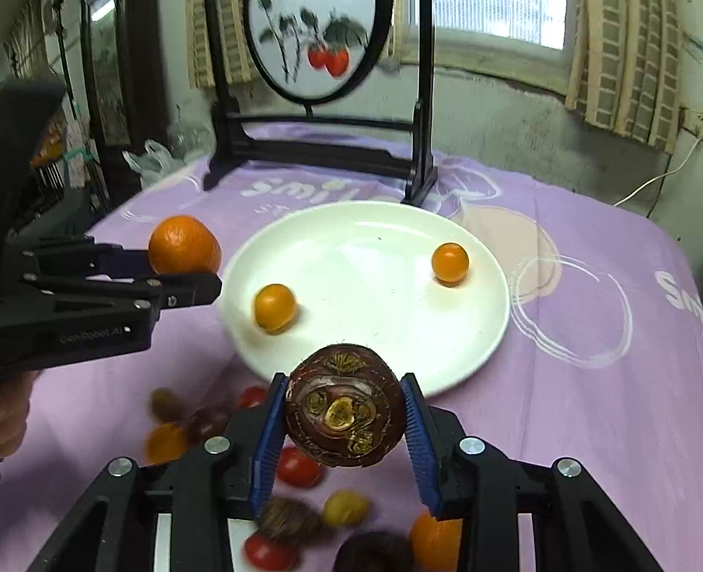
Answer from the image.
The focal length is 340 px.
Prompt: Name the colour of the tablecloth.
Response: Light purple

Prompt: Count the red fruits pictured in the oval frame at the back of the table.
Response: Two red fruits

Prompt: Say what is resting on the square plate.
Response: The plate is round, not square, and small orange-yellow fruits are resting on it.

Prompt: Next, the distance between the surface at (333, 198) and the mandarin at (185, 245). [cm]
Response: around 30.0 centimetres

